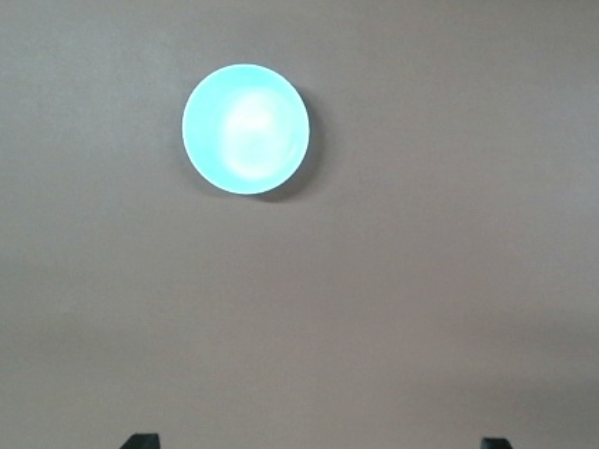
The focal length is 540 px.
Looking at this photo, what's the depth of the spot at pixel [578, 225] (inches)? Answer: approx. 20.8 inches
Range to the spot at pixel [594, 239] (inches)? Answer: approx. 20.7 inches
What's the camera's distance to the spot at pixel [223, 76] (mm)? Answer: approx. 527 millimetres
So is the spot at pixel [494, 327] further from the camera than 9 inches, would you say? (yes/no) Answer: yes
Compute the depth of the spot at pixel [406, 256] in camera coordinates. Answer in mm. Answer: approx. 554 millimetres
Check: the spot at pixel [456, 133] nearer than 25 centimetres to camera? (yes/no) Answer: no
